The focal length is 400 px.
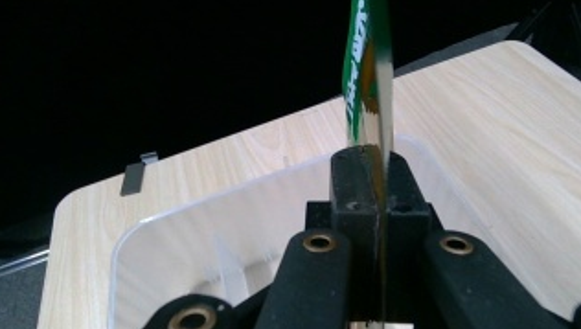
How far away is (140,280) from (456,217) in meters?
0.232

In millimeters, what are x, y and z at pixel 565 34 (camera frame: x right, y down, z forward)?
(867, -412, 1169)

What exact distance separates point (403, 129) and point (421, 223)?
0.384m

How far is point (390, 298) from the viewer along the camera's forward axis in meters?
0.077

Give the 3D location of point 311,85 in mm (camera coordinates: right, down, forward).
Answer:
(56, -204, 1022)

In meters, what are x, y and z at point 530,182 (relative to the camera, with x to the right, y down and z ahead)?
(0.227, 0.018, 0.360)

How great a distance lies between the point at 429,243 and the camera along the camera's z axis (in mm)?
69

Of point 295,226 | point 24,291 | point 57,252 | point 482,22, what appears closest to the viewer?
point 295,226

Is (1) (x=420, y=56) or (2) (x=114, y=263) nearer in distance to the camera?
(2) (x=114, y=263)

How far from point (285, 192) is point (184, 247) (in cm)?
9.2

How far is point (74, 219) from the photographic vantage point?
0.447m

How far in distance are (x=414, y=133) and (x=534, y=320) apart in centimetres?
40.1

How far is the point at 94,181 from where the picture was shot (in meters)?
1.095

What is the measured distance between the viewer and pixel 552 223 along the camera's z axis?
0.329 m

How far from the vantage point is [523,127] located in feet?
1.329

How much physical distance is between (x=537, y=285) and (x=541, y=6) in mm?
1156

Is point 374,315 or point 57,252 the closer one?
point 374,315

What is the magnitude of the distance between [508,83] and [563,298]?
0.263 metres

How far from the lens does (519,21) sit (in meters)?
1.150

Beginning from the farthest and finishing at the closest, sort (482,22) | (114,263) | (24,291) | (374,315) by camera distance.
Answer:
(24,291), (482,22), (114,263), (374,315)

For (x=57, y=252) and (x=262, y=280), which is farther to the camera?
(x=57, y=252)

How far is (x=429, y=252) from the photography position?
0.067 metres

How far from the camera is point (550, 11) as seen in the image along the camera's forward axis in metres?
1.162
